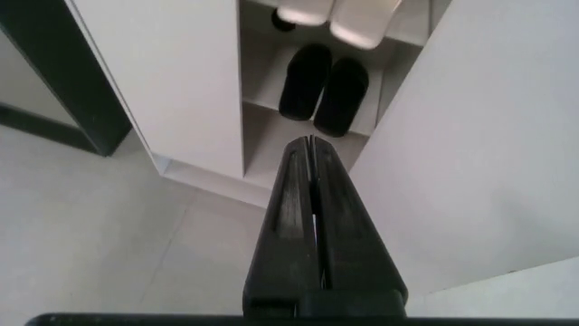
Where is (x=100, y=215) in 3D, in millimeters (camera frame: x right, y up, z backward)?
(-535, -156, -842)

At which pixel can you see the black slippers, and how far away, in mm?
[323, 83], 654 mm

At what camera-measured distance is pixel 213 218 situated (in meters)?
0.85

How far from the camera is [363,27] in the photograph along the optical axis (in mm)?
419

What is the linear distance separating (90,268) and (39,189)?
1.020 feet

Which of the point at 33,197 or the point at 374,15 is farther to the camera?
the point at 33,197

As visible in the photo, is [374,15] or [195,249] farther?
[195,249]

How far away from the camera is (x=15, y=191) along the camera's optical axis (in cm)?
86.5

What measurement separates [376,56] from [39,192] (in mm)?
1008

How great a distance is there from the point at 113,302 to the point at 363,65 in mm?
833

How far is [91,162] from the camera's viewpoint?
0.92 m

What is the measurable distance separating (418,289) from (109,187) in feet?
3.04

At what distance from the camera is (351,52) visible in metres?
0.66

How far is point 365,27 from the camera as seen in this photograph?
1.375 ft

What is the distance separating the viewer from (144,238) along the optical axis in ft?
2.68

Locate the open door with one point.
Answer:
(489, 155)

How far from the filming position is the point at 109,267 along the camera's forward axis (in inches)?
30.47

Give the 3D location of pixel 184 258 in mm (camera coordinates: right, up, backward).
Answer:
(-279, -261, -795)
